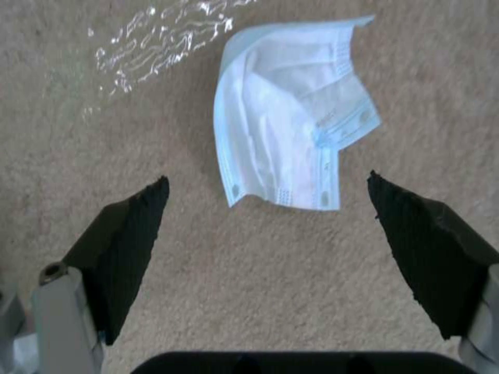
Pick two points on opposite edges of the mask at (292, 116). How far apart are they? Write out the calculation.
Real size ~ 10.8 cm
Edge pixels: (213, 122), (377, 111)
Size in pixels = sqrt((377 - 213)**2 + (122 - 111)**2) = 164 px
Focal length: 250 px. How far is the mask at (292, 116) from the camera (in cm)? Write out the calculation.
Distance = focal length * real size / size in pixels = 250 * 10.8 / 164 = 16.5 cm
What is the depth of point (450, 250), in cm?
7.8
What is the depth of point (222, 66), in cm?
15.4
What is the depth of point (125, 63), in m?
0.18
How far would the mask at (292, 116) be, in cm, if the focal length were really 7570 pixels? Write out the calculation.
Distance = focal length * real size / size in pixels = 7570 * 10.8 / 164 = 498.5 cm
